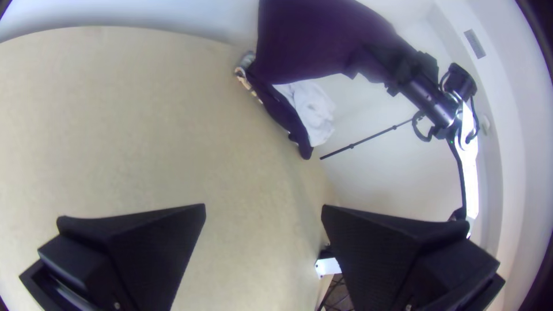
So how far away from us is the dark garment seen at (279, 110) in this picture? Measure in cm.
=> Depth: 50.8 cm.
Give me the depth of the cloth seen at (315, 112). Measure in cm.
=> Maybe 55.0 cm.
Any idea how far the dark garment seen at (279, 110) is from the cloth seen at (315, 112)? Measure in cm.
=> 11.7 cm
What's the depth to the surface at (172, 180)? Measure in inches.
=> About 10.3 in.
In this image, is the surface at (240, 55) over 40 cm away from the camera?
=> yes
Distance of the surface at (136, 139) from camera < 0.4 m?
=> yes
